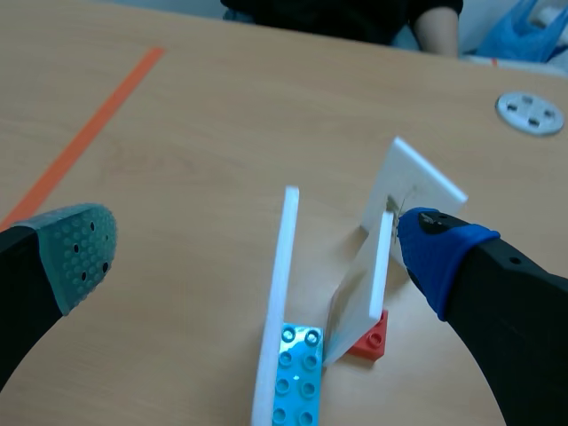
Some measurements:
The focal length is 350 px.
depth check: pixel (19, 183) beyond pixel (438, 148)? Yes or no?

no

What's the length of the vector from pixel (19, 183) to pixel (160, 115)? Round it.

6 inches

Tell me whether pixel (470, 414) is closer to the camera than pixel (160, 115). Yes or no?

yes

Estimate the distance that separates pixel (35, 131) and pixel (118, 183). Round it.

5 inches

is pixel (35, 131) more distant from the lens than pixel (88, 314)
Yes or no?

yes

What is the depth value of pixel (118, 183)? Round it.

13 inches

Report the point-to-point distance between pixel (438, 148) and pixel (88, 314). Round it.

14 inches

